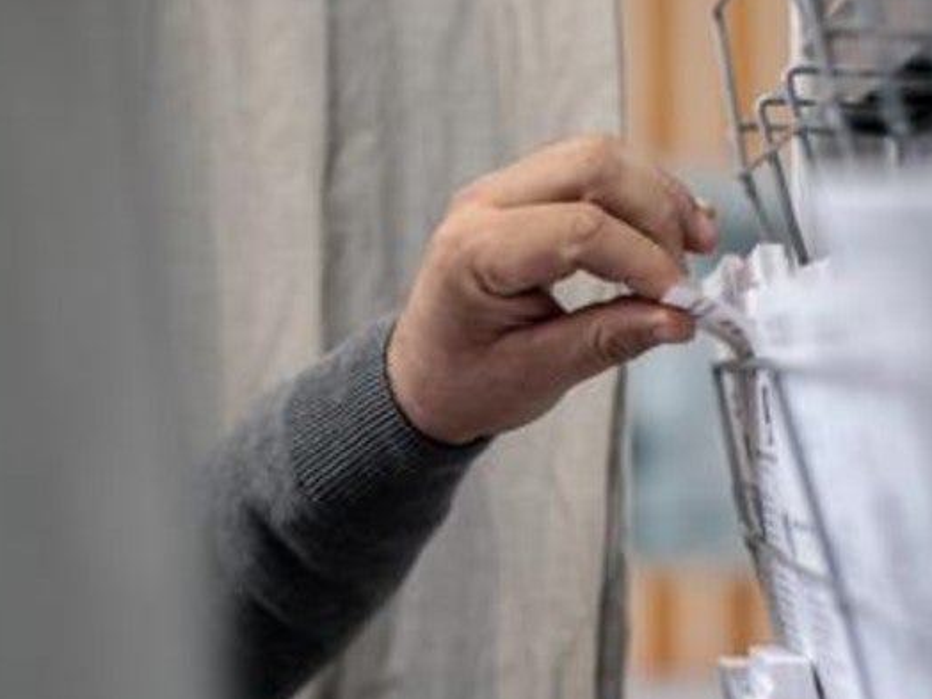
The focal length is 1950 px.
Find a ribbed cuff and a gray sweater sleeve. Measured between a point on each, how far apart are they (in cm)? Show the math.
Ribbed cuff: pixel (369, 449), depth ≈ 73.6 cm
Gray sweater sleeve: pixel (321, 518), depth ≈ 75.6 cm
Difference in the image plane ≈ 3.4 cm
Depth difference = 75.6 - 73.6 = 2.0 cm
Total distance = √(difference in the image plane² + depth difference²) = √(3.4² + 2.0²) = 3.9 cm
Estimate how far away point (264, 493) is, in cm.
77.8
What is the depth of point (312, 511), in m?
0.76
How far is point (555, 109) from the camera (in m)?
0.90
